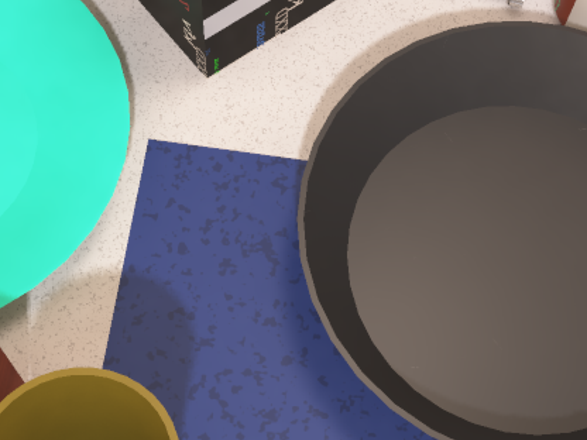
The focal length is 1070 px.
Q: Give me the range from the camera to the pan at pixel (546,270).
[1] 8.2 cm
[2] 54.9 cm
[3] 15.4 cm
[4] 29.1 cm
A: [2]
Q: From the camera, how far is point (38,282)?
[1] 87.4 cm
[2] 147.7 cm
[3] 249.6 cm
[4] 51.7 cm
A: [4]
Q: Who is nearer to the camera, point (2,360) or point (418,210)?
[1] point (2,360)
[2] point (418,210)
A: [1]
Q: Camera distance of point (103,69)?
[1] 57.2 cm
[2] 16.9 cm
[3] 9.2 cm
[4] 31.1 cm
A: [1]
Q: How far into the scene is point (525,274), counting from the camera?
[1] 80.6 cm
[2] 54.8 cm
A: [2]
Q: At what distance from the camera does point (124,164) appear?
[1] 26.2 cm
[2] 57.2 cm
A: [2]
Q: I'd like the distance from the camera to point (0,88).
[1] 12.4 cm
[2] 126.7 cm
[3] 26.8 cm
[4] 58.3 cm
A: [4]
